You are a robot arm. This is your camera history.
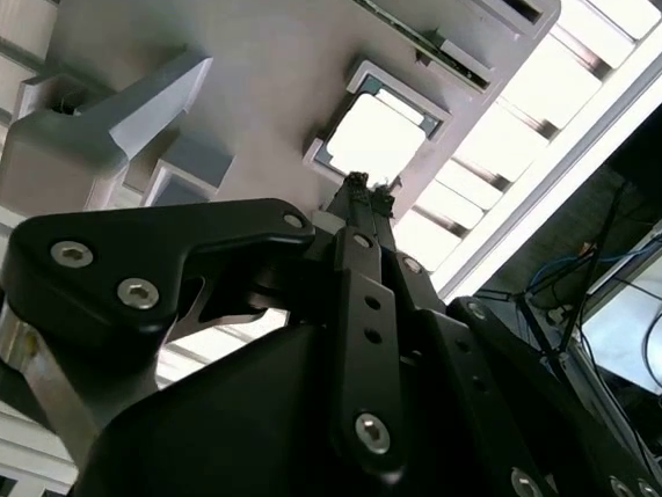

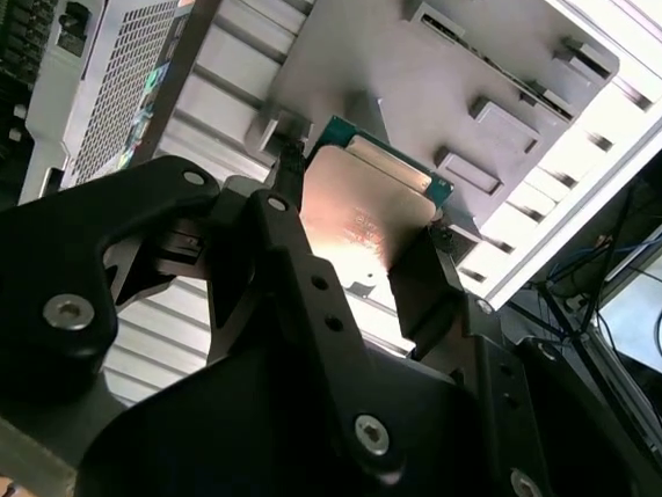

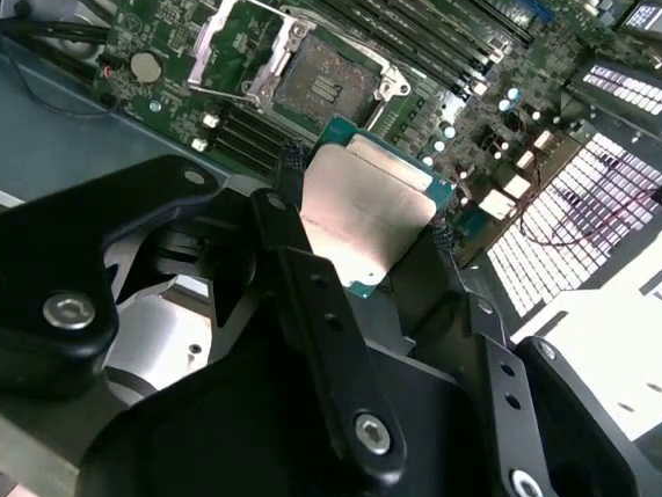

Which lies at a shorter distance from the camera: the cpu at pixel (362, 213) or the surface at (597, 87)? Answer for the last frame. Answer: The cpu at pixel (362, 213)
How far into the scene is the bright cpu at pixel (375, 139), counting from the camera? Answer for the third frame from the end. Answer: 24.7cm
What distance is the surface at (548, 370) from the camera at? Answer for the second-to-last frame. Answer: 10.4cm
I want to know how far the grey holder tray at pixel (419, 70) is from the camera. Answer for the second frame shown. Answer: 34.2cm
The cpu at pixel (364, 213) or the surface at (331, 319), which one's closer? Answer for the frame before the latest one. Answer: The surface at (331, 319)
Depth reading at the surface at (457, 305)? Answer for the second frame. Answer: 12.1cm
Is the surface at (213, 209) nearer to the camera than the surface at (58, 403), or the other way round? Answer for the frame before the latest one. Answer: The surface at (58, 403)
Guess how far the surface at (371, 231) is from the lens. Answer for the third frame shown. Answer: 14.8cm
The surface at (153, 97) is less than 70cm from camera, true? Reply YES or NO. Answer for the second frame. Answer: YES
